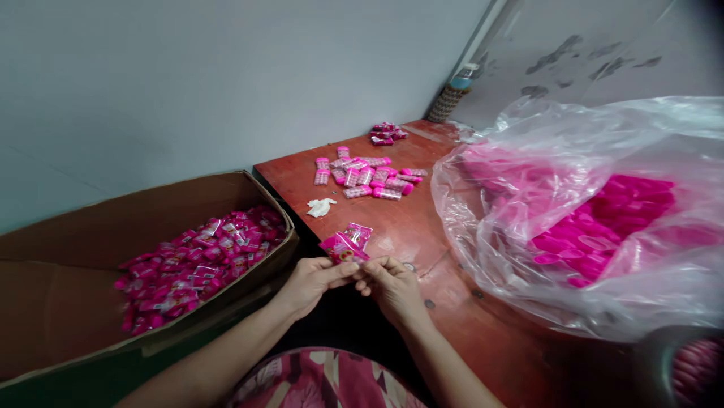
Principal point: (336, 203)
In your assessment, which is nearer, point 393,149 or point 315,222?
point 315,222

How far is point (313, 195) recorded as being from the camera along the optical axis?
0.45m

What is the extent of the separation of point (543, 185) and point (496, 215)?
174 mm

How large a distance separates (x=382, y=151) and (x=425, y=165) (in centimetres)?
15.8

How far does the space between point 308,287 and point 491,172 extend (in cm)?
58.0

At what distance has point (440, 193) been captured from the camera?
17.71 inches

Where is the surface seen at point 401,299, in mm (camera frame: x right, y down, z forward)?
(81, 159, 219)

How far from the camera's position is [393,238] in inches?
14.72

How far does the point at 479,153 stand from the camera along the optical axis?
492mm

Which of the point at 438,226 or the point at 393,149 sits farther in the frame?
the point at 393,149

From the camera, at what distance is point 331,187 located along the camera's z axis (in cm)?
47.6

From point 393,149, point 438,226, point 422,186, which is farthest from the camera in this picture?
point 393,149

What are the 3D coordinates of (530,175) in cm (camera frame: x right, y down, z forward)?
(46.2, -8.6, 41.8)

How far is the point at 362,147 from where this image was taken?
2.025 ft

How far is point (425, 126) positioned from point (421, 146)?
0.685 ft

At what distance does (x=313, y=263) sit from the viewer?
9.91 inches

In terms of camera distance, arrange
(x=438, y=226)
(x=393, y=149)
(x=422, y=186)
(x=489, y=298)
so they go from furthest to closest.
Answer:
(x=393, y=149)
(x=422, y=186)
(x=438, y=226)
(x=489, y=298)

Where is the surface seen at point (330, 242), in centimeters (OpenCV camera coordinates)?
(-0.8, 7.5, 25.2)

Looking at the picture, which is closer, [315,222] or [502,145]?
[315,222]

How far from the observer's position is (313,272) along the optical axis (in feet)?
0.75

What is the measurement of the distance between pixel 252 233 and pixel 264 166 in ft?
0.88

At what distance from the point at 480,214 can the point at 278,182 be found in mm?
516

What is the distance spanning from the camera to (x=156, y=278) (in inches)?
21.40
